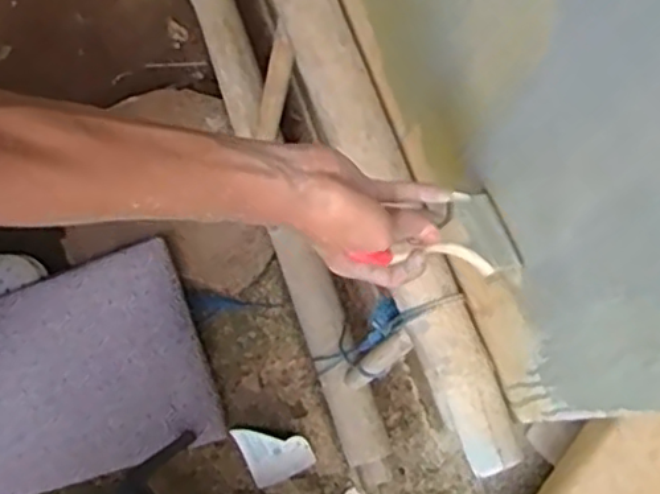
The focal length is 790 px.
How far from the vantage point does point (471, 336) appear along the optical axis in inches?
31.67

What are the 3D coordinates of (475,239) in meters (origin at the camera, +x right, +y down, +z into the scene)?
(0.114, -0.006, 0.624)

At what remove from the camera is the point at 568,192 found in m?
0.535

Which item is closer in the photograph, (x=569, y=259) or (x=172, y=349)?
(x=569, y=259)

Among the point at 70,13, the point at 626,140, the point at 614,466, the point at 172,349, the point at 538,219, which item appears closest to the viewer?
the point at 626,140

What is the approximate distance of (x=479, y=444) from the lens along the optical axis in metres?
0.779

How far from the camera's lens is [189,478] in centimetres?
122.5

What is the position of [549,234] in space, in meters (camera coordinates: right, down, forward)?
(0.160, -0.009, 0.585)

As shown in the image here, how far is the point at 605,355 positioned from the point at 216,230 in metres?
0.758

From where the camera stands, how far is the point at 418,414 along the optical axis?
4.035 feet

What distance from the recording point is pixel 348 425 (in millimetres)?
1113

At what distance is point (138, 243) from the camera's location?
1170 mm

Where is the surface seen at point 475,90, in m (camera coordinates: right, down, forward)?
(0.115, -0.124, 0.629)

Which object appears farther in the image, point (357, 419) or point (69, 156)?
point (357, 419)

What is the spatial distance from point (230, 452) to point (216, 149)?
825 mm

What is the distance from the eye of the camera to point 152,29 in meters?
1.356

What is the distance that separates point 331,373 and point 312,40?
1.579 ft

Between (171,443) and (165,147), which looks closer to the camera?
(165,147)

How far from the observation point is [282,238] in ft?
3.837

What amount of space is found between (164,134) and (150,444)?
80.2 cm

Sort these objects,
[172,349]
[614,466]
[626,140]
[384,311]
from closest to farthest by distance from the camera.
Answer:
[626,140] → [384,311] → [614,466] → [172,349]

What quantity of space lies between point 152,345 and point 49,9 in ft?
2.095

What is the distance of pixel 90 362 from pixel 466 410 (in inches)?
23.79
